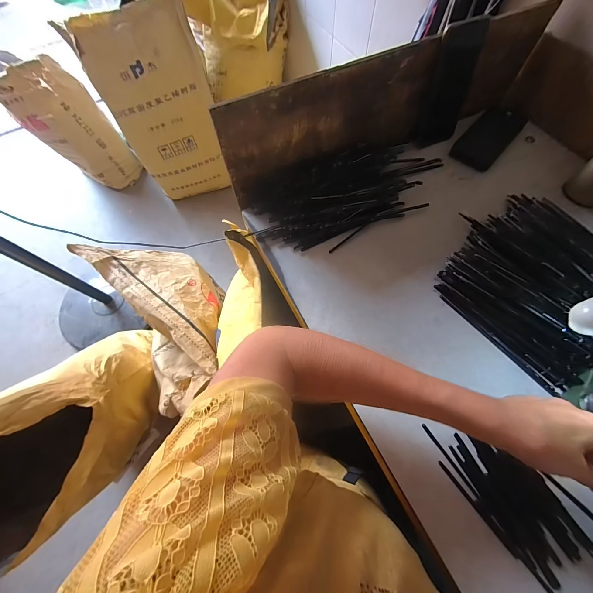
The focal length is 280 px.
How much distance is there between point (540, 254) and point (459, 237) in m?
0.11

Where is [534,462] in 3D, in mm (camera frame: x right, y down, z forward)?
(186, 129, 218)

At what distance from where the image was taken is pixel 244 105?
353 mm

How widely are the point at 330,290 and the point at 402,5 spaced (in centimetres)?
90.1

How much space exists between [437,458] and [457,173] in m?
0.47

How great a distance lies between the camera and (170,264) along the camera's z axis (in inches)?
24.84

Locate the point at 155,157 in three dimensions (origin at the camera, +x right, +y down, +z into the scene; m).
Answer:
(-0.646, -0.637, 1.267)

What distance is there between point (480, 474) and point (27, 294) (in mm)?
1761

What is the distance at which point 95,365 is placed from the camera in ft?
1.87

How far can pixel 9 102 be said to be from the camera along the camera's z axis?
1119mm

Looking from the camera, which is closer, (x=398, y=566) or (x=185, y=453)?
(x=185, y=453)

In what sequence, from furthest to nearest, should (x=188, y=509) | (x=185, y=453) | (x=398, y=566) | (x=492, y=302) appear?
(x=492, y=302) > (x=398, y=566) > (x=185, y=453) > (x=188, y=509)

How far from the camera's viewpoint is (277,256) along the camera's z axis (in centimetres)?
43.0

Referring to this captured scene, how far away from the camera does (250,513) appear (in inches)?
5.13

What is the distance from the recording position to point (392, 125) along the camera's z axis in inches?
18.82

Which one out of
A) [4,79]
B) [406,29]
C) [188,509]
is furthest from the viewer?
[4,79]

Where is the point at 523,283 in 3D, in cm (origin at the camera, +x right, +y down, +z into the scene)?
(31.1, -1.8, 38.3)

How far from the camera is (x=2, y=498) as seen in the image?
54.3 cm

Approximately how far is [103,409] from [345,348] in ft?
1.52

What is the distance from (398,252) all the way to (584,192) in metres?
0.32

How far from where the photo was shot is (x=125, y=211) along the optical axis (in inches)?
58.74

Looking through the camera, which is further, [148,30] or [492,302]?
[148,30]

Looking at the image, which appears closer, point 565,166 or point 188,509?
point 188,509
